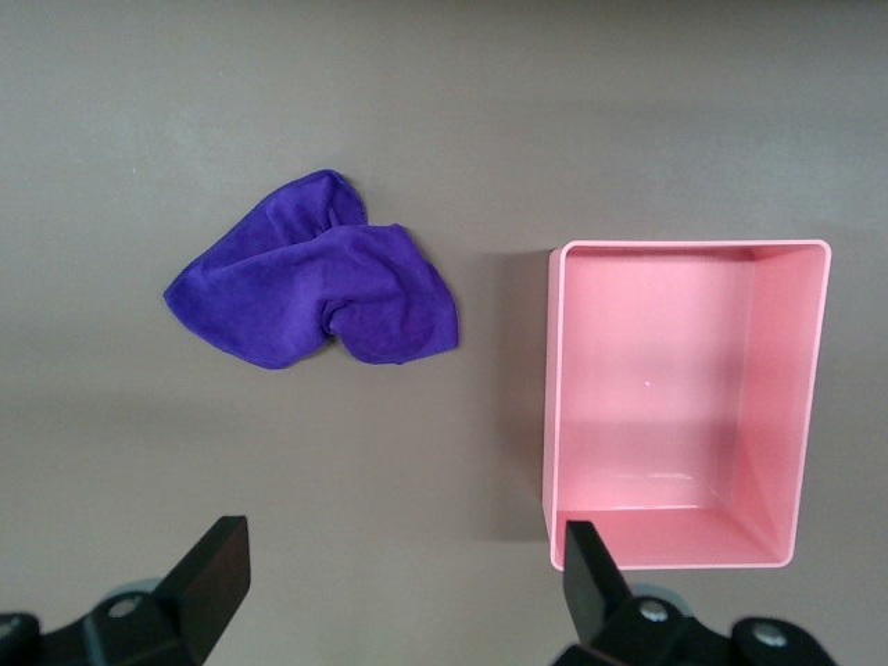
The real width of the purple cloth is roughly 219 mm.
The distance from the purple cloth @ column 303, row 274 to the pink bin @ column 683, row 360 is 422 mm.
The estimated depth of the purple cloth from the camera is 562 mm.
